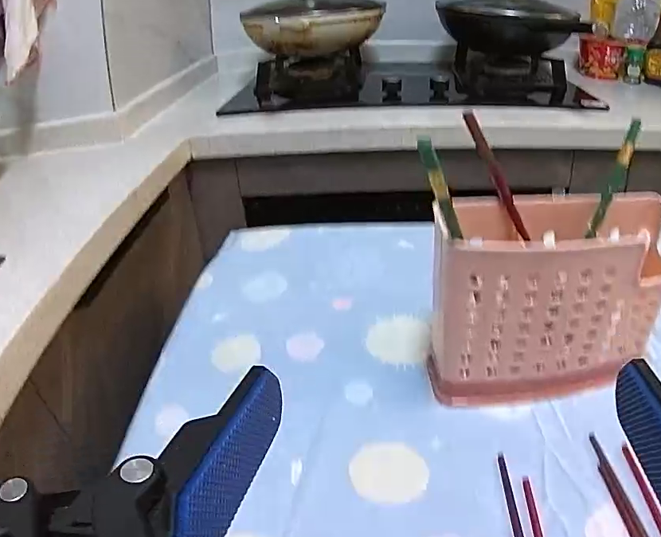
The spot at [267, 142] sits 0.78 meters from the camera.
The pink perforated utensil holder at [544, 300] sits 0.30 meters from the camera.
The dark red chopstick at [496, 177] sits 0.32 meters from the camera.
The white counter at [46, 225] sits 0.55 meters from the camera.
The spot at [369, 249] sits 0.54 meters from the camera.
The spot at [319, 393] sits 0.38 meters from the camera.
